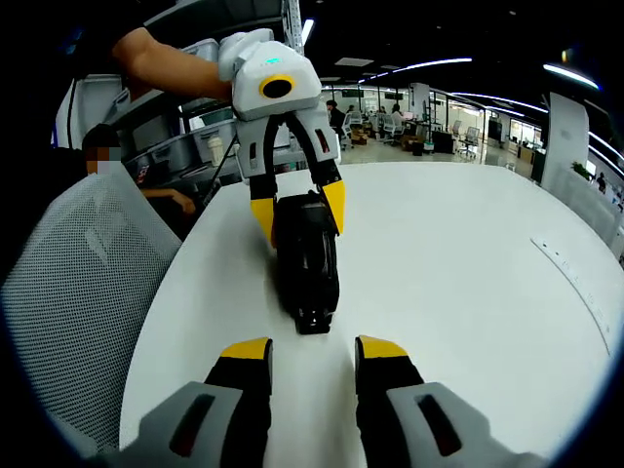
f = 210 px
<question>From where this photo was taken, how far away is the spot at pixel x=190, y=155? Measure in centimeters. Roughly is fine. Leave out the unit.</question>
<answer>111</answer>
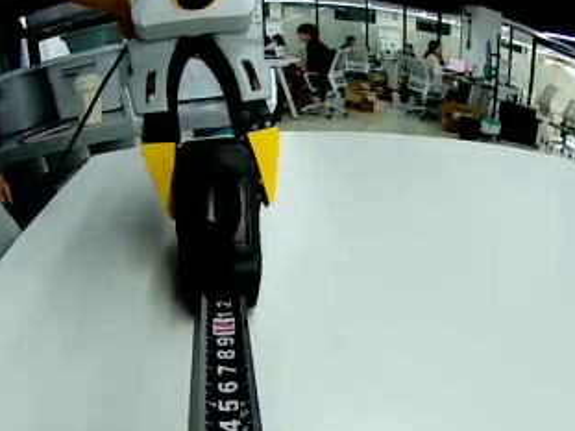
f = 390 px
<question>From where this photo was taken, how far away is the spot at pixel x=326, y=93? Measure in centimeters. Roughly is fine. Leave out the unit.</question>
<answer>465</answer>
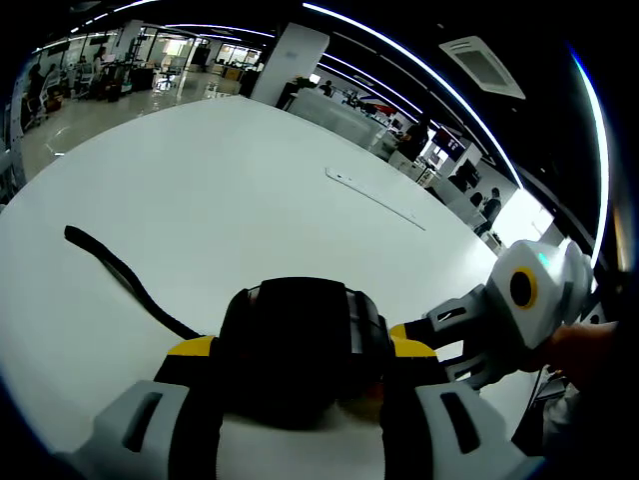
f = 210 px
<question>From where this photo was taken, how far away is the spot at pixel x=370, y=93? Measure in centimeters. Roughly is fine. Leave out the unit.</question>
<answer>480</answer>
